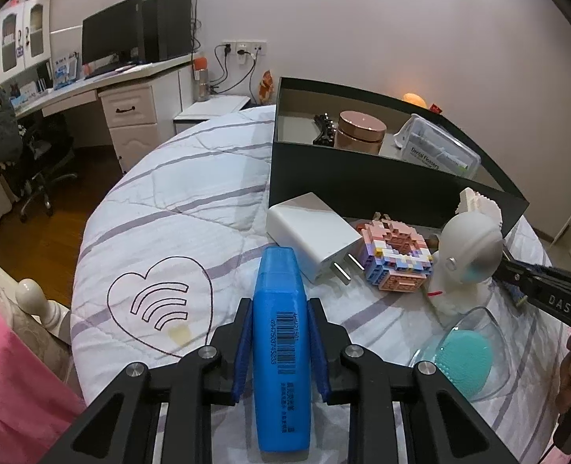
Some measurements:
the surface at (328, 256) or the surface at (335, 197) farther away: surface at (335, 197)
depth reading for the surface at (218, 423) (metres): 0.079
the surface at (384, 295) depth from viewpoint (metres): 0.136
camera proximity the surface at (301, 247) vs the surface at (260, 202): surface at (301, 247)
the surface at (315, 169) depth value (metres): 0.154
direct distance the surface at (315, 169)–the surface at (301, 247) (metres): 0.054
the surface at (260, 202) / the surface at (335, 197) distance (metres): 0.056
